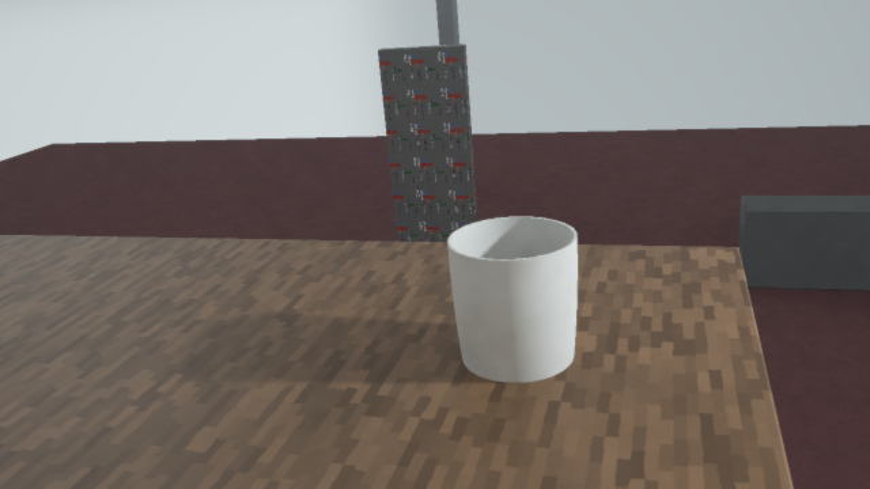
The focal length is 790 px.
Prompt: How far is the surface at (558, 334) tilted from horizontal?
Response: 86°.

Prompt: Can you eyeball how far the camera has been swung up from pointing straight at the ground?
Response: 70°.

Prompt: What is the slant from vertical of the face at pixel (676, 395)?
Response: 90°.

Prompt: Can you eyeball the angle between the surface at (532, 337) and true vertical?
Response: 3°.

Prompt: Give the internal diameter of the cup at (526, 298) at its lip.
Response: 8.9 cm.

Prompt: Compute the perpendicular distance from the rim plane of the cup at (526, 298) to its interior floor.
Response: 9.0 cm.

